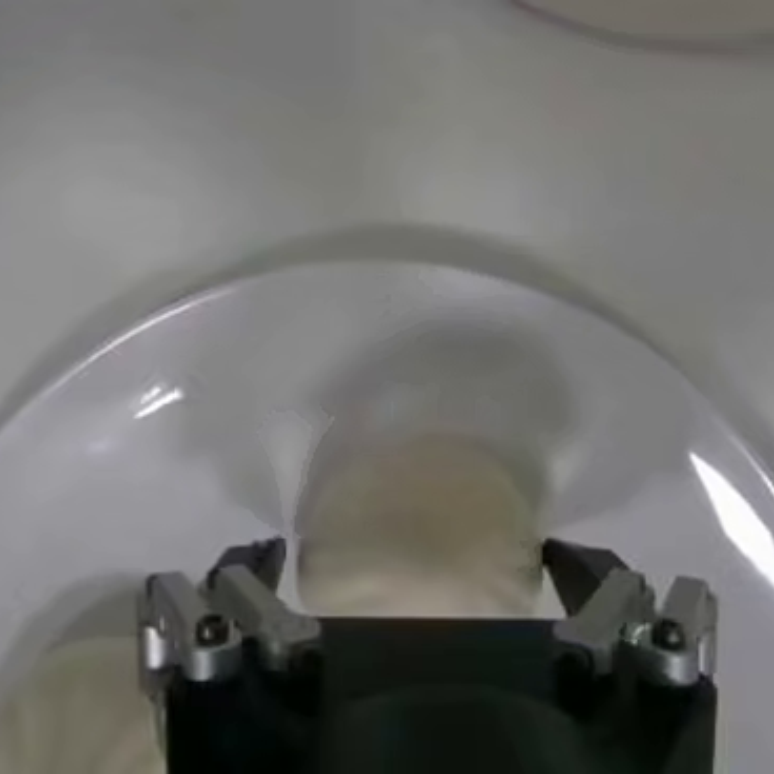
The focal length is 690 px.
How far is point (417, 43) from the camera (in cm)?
27.3
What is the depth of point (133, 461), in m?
0.235
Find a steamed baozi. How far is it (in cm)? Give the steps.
Location: (415, 526)
Edge pixels: (301, 525), (537, 525)
Span in pixels = 537 - 301 = 236 px
Real span ≈ 8.1 cm
Depth = focal length * real span / span in pixels = 690 * 8.1 / 236 = 23.7 cm
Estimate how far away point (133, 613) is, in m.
0.237
